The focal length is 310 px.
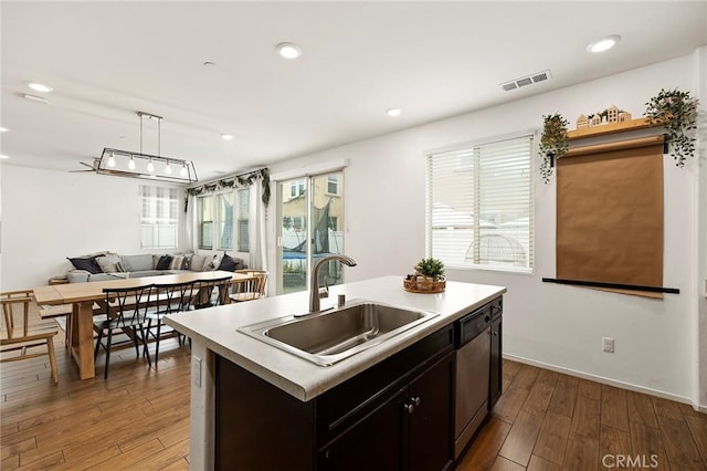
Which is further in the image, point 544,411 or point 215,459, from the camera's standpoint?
point 544,411

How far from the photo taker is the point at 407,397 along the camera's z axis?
129 cm

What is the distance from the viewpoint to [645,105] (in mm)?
2525

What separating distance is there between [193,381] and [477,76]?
301 centimetres

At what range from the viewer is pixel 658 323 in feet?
8.14

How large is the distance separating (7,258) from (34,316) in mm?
2029

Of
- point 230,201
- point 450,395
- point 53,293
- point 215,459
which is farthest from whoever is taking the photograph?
point 230,201

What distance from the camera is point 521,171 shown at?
10.4ft

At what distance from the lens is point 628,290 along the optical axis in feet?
8.52

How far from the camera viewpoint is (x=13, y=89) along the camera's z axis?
2.89 m

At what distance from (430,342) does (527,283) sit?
215 cm

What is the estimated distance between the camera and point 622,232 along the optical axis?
2.61 m

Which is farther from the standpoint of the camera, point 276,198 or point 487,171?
point 276,198

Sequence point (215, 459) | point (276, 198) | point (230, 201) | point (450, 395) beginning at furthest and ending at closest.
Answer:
point (230, 201), point (276, 198), point (450, 395), point (215, 459)

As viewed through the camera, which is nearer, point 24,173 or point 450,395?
point 450,395

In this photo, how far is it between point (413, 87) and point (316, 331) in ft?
7.95

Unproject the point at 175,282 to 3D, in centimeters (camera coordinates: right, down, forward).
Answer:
(-198, 52, 346)

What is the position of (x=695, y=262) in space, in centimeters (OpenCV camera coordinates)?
(253, 20, 230)

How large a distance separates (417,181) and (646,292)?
2.40m

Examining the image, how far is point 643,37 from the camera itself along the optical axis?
217 cm

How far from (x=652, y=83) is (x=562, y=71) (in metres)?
0.68

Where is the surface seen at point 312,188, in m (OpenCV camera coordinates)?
(-0.72, -0.81, 5.38)

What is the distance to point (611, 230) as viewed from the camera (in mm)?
2660
